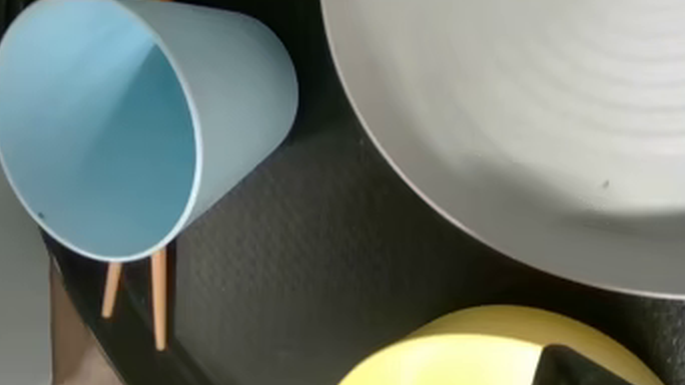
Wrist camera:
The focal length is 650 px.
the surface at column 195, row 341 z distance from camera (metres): 0.294
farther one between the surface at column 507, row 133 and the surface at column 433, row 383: surface at column 433, row 383
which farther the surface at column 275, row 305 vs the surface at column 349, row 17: surface at column 275, row 305
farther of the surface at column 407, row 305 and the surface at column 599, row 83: surface at column 407, row 305
